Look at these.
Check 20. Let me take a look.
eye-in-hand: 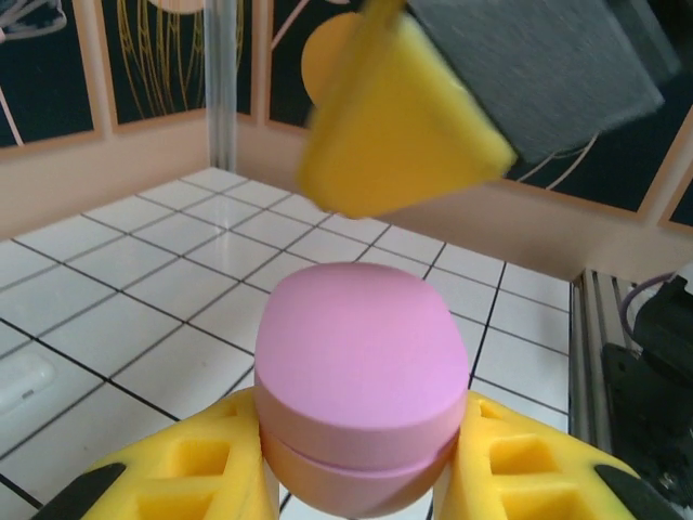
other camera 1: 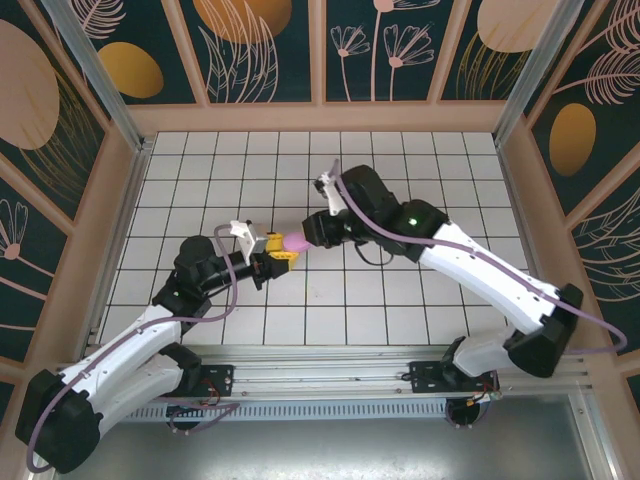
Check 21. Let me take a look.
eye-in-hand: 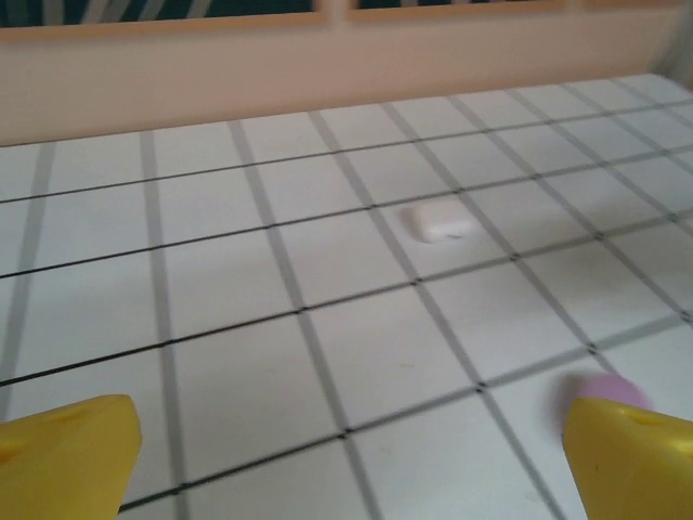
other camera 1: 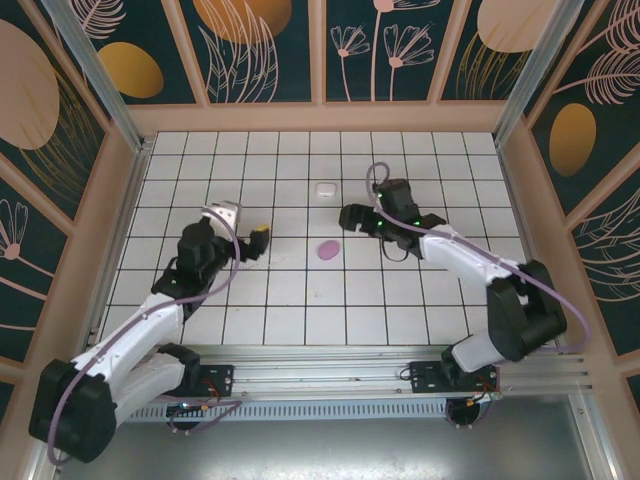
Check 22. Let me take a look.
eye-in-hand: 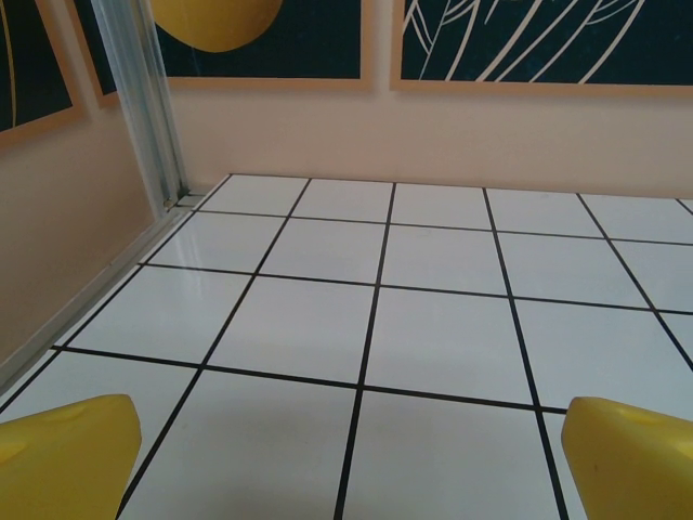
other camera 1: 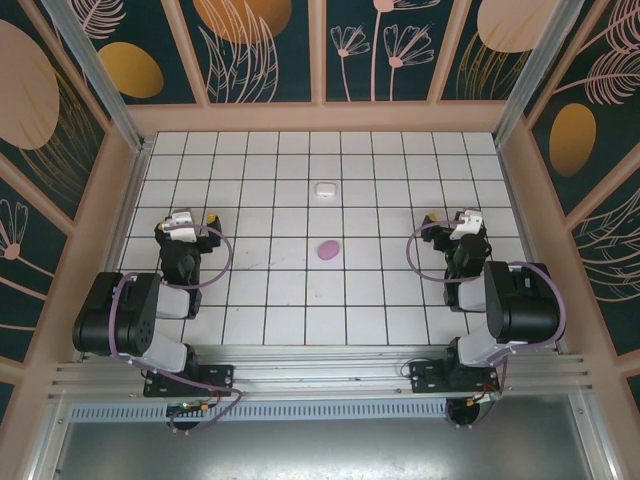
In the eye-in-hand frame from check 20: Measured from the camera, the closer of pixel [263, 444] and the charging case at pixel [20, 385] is pixel [263, 444].
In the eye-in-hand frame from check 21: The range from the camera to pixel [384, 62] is 54.3 cm.
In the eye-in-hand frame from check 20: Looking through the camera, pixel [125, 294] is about 49.8 cm away.
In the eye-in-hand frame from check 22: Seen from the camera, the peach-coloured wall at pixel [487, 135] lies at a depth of 45.6 cm.
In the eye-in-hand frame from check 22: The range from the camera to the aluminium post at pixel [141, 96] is 46.3 cm.
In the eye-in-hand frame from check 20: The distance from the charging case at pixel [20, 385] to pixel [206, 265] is 25.3 cm.
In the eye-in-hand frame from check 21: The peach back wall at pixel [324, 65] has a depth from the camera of 51.8 cm.
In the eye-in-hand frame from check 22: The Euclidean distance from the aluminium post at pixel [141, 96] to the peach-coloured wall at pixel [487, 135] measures 37.7 cm.
